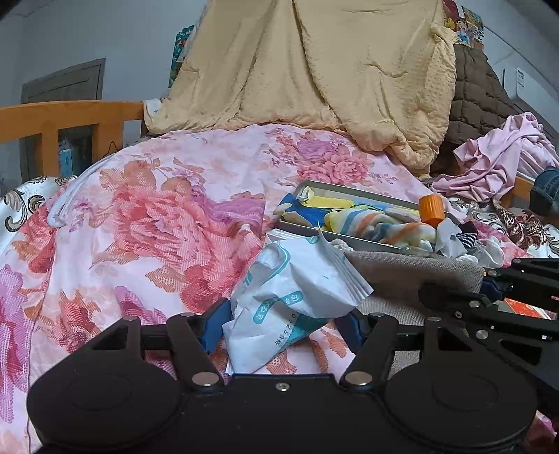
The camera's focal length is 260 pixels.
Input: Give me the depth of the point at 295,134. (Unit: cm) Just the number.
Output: 77.9
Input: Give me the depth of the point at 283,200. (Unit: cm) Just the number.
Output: 40.8
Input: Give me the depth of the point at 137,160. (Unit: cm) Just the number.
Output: 30.7
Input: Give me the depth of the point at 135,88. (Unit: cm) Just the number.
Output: 109.6
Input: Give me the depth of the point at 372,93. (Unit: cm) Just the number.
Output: 92.7
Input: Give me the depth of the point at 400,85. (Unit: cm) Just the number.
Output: 89.7
